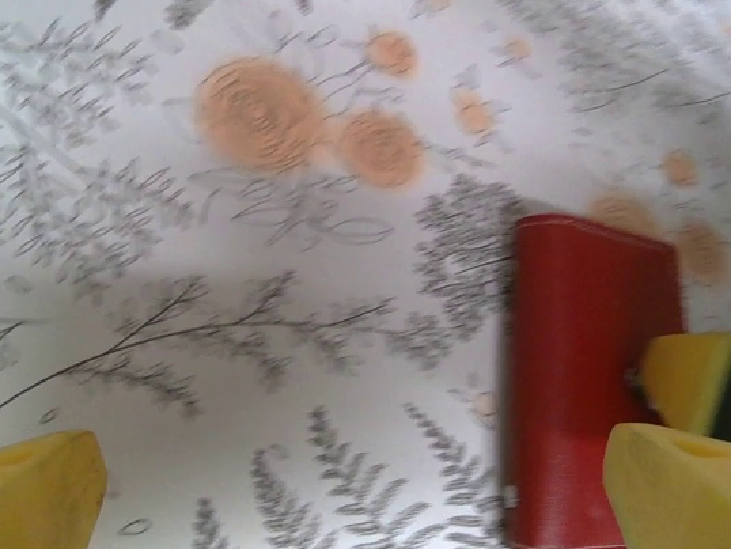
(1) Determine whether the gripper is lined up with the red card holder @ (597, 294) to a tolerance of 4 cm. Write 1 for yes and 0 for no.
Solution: 0
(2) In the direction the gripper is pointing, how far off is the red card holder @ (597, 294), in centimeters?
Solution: 8.2 cm ahead.
